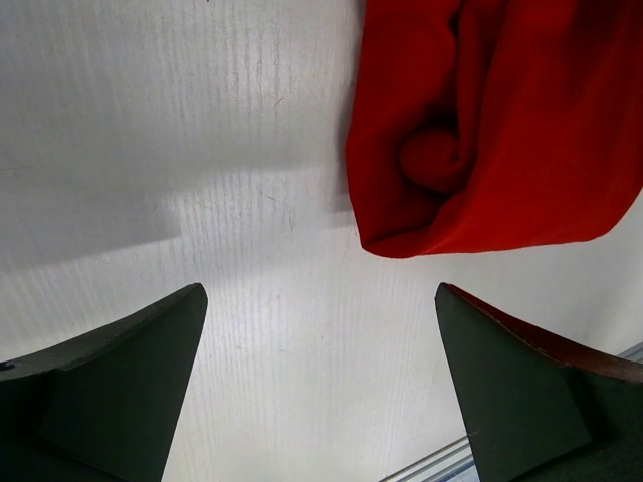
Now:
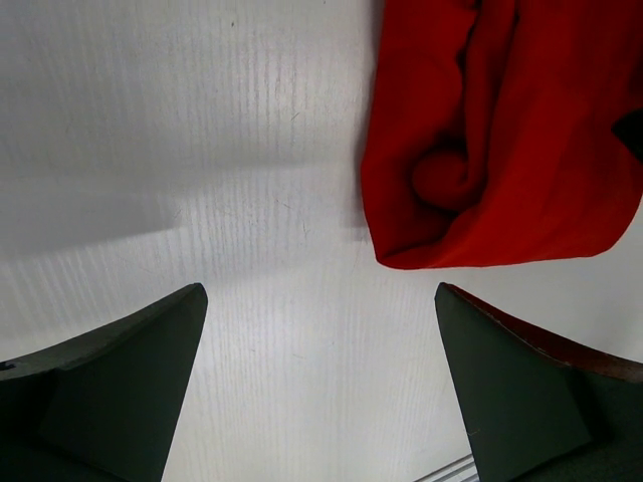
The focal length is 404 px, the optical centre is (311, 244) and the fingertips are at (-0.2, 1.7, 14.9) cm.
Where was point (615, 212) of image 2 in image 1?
[613, 195]
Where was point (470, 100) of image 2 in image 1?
[463, 72]
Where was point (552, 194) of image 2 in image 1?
[548, 176]
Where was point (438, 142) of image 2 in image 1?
[428, 117]
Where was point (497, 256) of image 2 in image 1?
[489, 241]
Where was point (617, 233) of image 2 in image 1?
[615, 217]
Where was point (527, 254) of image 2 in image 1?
[521, 239]
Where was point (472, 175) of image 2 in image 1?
[464, 152]
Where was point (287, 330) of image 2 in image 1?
[274, 326]
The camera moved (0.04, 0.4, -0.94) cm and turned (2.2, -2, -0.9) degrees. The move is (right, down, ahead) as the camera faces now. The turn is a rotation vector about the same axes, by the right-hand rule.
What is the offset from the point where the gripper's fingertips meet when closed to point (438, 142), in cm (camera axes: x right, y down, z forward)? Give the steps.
In image 1: (428, 117)
Lens distortion: small
Corrected for the turn = (428, 117) rotated by (-2.2, 2, 0.9) degrees = (444, 135)
Shift in y = 135 - 142 = -7 px, too small to triangulate
Depth ~ 18.5 cm
Right of the camera = (x - centre x) * depth / focal length = (438 - 311) * 18.5 / 404 = 5.8 cm
Down from the camera = (y - centre y) * depth / focal length = (142 - 244) * 18.5 / 404 = -4.7 cm
Offset = (right, down, depth) - fingertips = (5.8, -4.7, 18.5) - (-0.2, 1.7, 14.9) = (6.0, -6.4, 3.6) cm
Between the fingers? no
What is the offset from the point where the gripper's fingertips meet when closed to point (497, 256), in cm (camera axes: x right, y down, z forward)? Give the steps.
In image 1: (489, 241)
Lens distortion: small
Corrected for the turn = (489, 241) rotated by (-2.2, 2, 0.9) degrees = (506, 260)
Shift in x = 506 - 497 = 9 px, too small to triangulate
Depth ~ 20.1 cm
Right of the camera ~ 9.5 cm
Down from the camera ~ 0.6 cm
Offset = (right, down, depth) - fingertips = (9.5, 0.6, 20.1) - (-0.2, 1.7, 14.9) = (9.7, -1.1, 5.2) cm
Between the fingers? no
